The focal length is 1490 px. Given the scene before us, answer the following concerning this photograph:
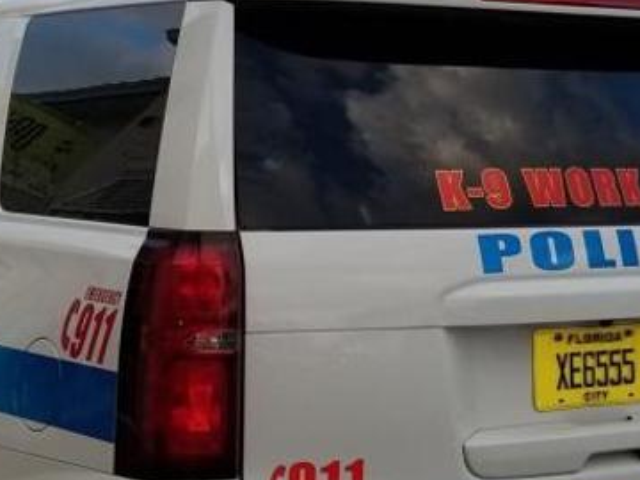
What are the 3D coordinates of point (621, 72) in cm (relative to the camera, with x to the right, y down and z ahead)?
(65, -36, 324)

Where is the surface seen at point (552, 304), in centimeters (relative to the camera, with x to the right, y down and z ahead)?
(45, 12, 287)

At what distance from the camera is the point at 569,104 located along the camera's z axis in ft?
10.3

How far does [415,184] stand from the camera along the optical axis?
2.87m

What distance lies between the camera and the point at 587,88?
10.4 ft

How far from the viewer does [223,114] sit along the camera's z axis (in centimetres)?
274

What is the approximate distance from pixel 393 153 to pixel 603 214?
1.62ft

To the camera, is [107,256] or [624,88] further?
[624,88]

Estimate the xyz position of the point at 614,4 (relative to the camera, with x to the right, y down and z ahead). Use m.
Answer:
(0.62, -0.49, 3.16)

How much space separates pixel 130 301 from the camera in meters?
2.64

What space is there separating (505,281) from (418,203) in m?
0.22

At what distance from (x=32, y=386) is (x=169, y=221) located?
1.47 feet

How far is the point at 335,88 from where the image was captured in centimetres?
287

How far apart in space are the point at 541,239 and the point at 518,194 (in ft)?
0.35

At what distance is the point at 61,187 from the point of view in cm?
307

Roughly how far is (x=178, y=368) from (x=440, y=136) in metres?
0.73

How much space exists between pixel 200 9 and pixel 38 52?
26.6 inches

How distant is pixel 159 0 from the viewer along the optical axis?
9.86ft

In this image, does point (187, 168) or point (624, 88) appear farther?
point (624, 88)

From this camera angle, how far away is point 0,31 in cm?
355
